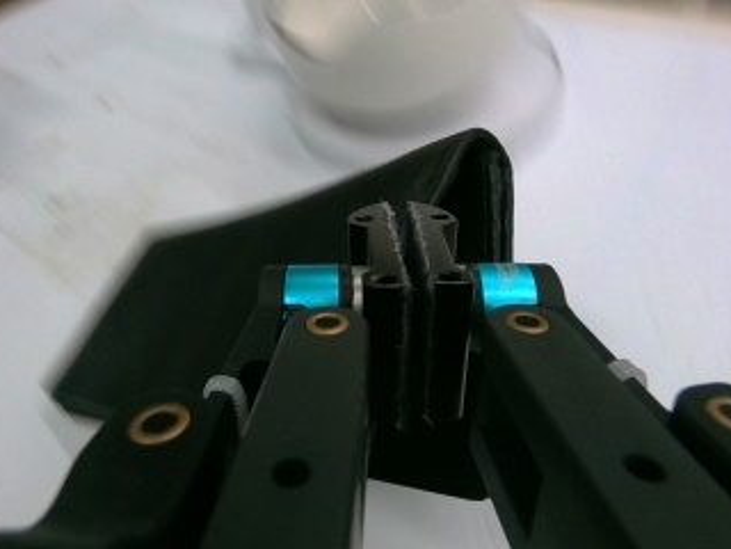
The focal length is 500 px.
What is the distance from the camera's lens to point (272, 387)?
0.06 m

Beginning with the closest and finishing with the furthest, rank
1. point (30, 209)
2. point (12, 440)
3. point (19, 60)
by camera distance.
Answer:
point (12, 440), point (30, 209), point (19, 60)

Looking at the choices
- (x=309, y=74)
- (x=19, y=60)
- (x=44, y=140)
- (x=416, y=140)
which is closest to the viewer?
(x=309, y=74)

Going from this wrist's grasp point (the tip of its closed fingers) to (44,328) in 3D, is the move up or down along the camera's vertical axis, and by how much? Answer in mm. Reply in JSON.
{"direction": "down", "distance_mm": 20}

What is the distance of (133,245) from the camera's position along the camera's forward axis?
0.27 meters

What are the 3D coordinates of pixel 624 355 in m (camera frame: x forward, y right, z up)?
(0.188, 0.098, -0.031)

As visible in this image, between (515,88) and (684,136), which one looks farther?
(515,88)

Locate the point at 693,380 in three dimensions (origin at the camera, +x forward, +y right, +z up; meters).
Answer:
(0.178, 0.117, -0.038)

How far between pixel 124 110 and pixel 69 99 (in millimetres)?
65

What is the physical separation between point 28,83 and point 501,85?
40.1cm

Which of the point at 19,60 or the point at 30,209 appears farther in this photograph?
the point at 19,60

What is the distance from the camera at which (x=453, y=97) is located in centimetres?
25.7

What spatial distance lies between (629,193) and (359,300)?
200 millimetres

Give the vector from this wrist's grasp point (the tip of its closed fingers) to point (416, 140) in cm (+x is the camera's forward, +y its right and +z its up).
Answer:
(15.7, 2.1, 7.9)

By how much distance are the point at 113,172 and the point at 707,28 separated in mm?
390

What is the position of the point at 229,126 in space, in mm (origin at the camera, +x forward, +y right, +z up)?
(328, -90, 98)

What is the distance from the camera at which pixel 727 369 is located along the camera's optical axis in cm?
17.9

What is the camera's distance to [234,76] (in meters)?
0.37

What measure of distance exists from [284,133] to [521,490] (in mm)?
281

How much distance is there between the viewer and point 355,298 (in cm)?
9.2

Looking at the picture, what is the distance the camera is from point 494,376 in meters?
0.07

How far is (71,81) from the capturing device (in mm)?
413

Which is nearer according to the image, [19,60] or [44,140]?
[44,140]

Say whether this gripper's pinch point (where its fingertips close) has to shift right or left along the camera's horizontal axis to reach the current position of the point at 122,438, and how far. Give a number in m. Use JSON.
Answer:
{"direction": "left", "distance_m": 0.035}

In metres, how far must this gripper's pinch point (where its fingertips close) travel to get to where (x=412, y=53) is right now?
0.15

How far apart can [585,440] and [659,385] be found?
0.15 meters

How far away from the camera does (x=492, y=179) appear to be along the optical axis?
5.56 inches
